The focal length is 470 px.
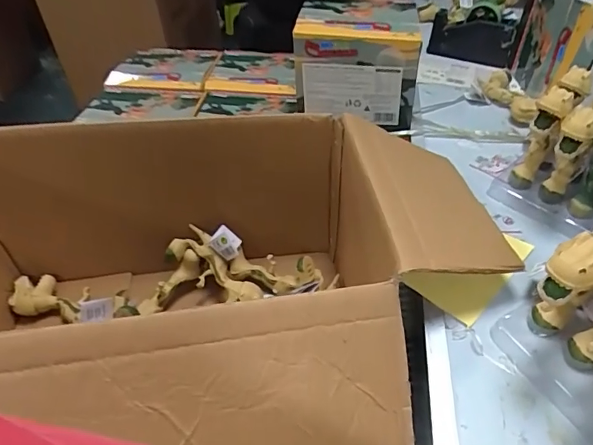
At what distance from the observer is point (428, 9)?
1328 mm

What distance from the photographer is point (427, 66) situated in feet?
3.586

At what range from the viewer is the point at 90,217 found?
0.806 meters

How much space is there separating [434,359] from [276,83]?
76.2 centimetres

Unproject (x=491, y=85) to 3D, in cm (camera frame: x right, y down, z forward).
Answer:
(42.7, -30.1, 97.7)

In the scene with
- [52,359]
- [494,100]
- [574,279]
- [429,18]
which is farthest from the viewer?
[429,18]

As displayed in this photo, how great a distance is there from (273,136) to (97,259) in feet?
1.268

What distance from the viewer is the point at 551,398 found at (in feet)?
1.527

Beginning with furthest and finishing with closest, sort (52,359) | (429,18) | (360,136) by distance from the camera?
(429,18)
(360,136)
(52,359)

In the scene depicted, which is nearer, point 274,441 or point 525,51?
point 274,441

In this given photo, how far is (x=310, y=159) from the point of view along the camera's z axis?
770 mm

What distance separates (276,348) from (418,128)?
58.6 cm

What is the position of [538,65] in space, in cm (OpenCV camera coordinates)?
(53.8, -35.0, 97.6)

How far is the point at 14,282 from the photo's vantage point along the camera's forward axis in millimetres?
848

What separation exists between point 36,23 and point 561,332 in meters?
2.233

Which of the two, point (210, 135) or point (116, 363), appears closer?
point (116, 363)

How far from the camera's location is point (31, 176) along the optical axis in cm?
75.3

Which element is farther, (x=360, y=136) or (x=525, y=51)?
(x=525, y=51)

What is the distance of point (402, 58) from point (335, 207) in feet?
0.928

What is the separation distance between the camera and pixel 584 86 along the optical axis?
654mm

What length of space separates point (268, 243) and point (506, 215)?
42.6 centimetres

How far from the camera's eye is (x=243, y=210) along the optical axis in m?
0.836

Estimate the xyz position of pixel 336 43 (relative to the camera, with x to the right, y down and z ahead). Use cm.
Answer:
(7.0, -29.9, 78.5)
